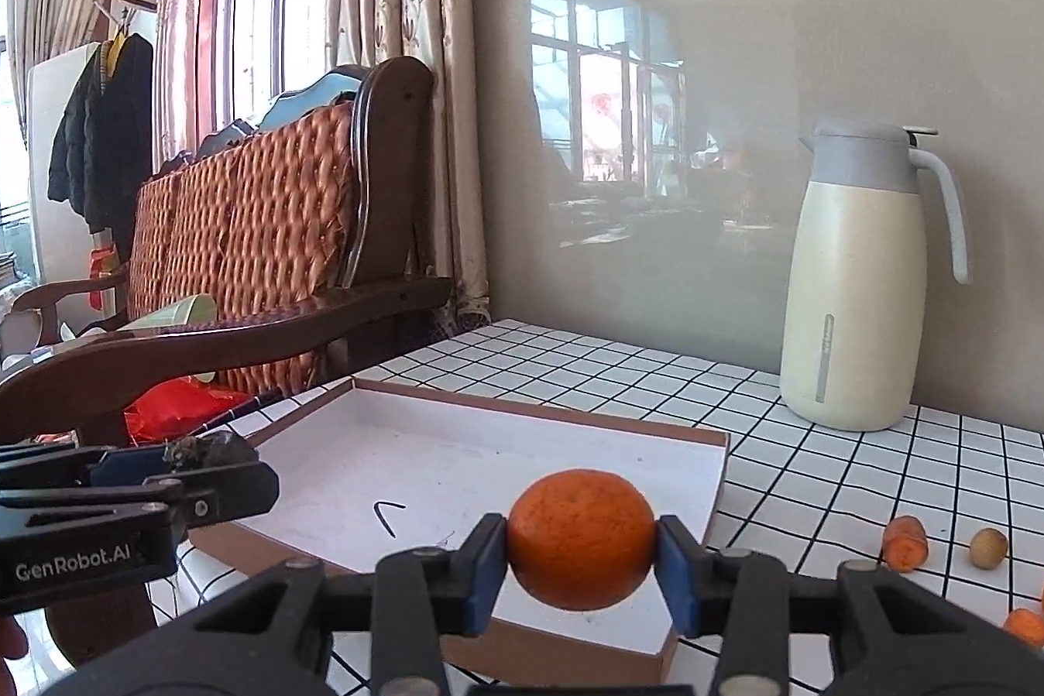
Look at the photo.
Against the orange fruit at (x=580, y=530), is the cream thermos jug positioned right or left in this shot?
(1) left
(2) right
-> (2)
Horizontally in the photo, is the path from the cardboard box at (x=382, y=468) to the cream thermos jug to the right or to the left?
(1) right
(2) left
-> (1)
to bring the cream thermos jug to the orange fruit at (x=580, y=530), closer to camera or farther from camera?
(1) closer
(2) farther
-> (1)
Compared with the cardboard box at (x=382, y=468), is the orange fruit at (x=580, y=530) farther from the camera or closer to it?
(1) farther
(2) closer
-> (2)
If the gripper fingers can only open to 0.022 m, is the orange fruit at (x=580, y=530) too wide to fit between them?
(1) No
(2) Yes
-> (2)
